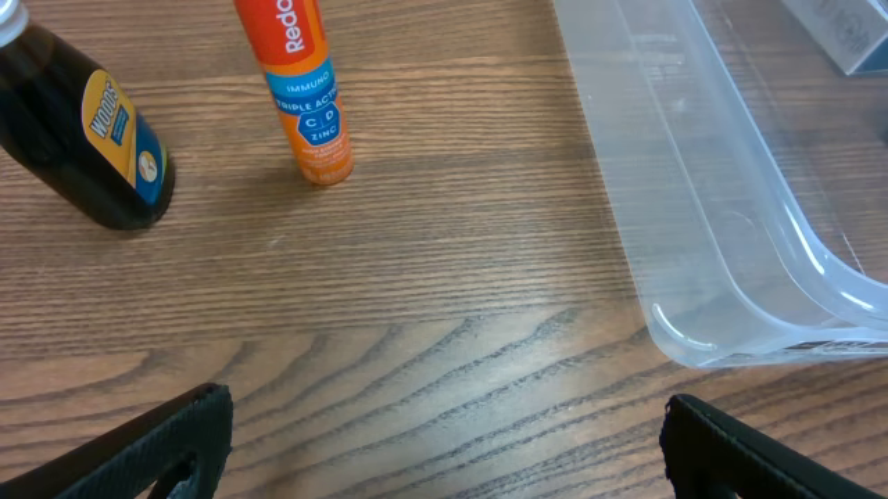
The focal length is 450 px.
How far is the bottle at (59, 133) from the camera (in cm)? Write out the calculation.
True size ≈ 4.6 cm
Edges: (30, 170), (107, 75)
Size in pixels = √((107 - 30)² + (170 - 75)²) = 122 px
Depth = focal length × true size / size in pixels = 450 × 4.6 / 122 = 17.0 cm
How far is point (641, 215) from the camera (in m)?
0.211
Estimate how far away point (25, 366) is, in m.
0.182
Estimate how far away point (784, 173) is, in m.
0.240
